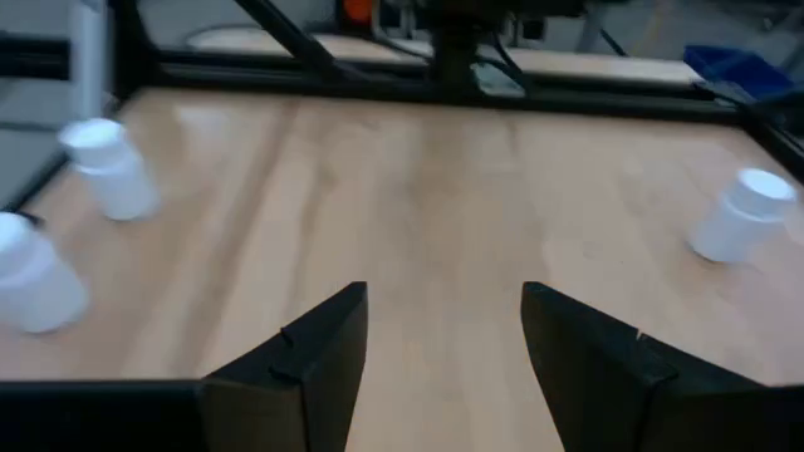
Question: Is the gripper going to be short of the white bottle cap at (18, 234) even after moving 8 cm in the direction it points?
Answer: yes

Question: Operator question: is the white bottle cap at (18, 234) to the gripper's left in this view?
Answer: yes

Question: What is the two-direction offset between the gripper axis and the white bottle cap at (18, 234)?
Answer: left by 22.1 cm, down by 2.5 cm

